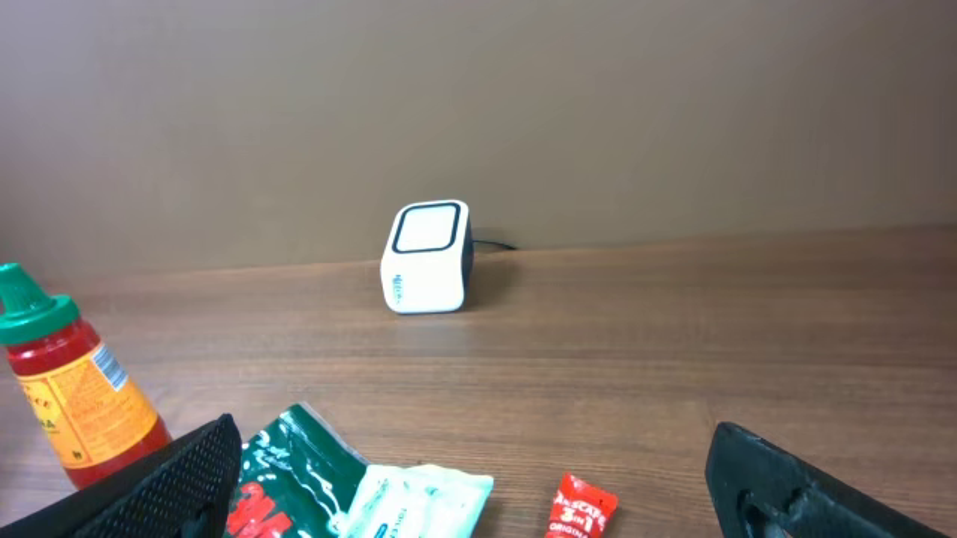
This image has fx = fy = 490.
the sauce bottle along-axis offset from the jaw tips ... 0.169 meters
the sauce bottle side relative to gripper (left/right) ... left
